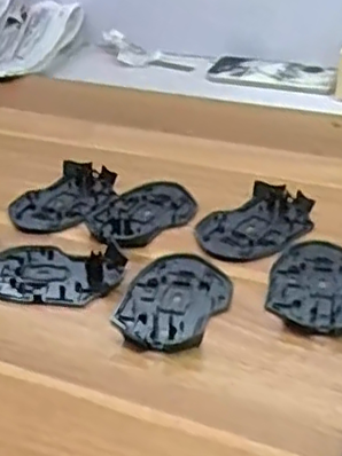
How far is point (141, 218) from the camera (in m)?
0.657
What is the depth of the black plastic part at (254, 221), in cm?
63.5
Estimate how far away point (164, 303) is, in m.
0.548
